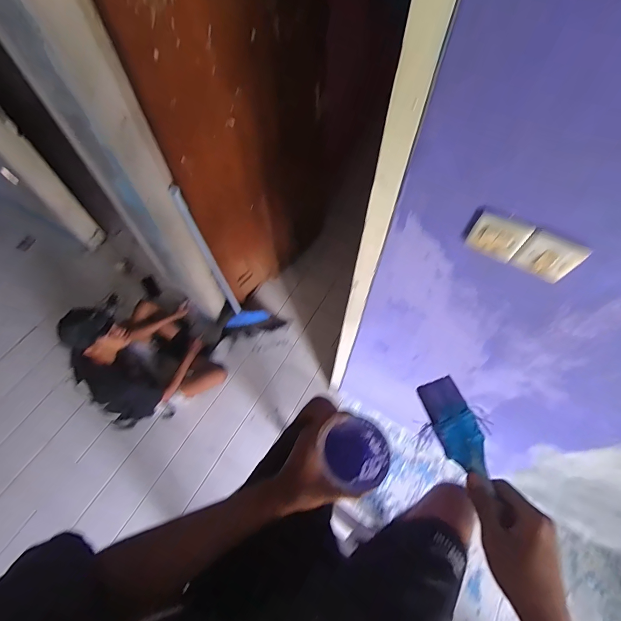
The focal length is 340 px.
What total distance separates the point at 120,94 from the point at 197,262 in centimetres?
93.9

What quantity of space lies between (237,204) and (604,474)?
1.74 meters

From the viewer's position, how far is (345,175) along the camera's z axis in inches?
76.53

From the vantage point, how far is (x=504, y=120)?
1.465ft

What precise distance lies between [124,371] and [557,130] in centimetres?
186.1

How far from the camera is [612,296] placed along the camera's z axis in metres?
0.55

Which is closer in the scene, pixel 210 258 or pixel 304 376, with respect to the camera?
pixel 210 258

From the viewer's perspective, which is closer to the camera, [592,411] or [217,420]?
[592,411]

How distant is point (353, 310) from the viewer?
3.545ft

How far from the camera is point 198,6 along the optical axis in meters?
0.99

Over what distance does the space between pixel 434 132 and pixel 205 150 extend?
3.459 feet

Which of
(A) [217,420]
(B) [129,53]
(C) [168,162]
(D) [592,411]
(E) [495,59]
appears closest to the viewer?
(E) [495,59]

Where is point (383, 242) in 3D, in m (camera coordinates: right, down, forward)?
(0.159, -0.149, 0.750)

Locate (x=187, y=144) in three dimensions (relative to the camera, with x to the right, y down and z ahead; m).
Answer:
(-0.438, -0.591, 1.222)

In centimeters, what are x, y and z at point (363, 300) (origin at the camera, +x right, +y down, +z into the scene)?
(15.3, -2.9, 99.0)

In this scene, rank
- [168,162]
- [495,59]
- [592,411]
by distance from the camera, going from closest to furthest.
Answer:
1. [495,59]
2. [592,411]
3. [168,162]

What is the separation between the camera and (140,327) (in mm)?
2017

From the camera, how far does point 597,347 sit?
2.144ft

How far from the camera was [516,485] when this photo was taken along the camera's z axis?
1.53 meters

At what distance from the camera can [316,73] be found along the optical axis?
4.958 feet

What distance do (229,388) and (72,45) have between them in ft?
5.40

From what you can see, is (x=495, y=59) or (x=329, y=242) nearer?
(x=495, y=59)

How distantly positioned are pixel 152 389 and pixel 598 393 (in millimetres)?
1888
